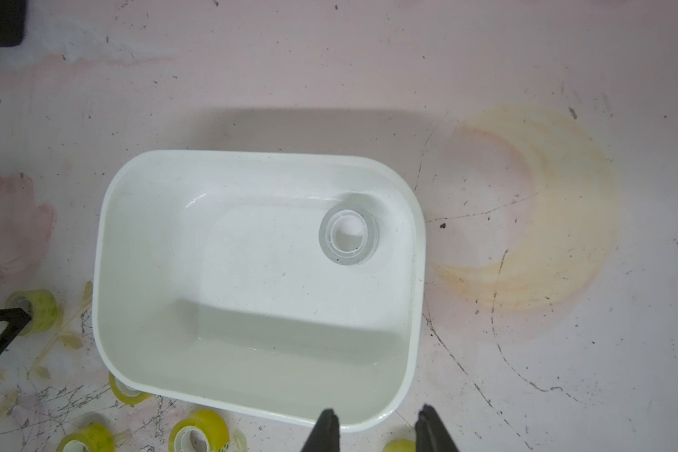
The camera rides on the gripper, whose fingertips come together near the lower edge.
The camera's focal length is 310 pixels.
Q: By how much should the gripper move forward to bring its tips level with the yellow tape roll at [201, 434]? No need to be exact. Write numbers in words.
A: Twelve centimetres.
Q: Would you need to slide right to line up with the yellow tape roll at [201, 434]? Reply YES or NO.
A: NO.
Q: Going by the picture from the wrist, should the gripper shift up or shift down to point at the yellow tape roll at [201, 434]?
A: Down.
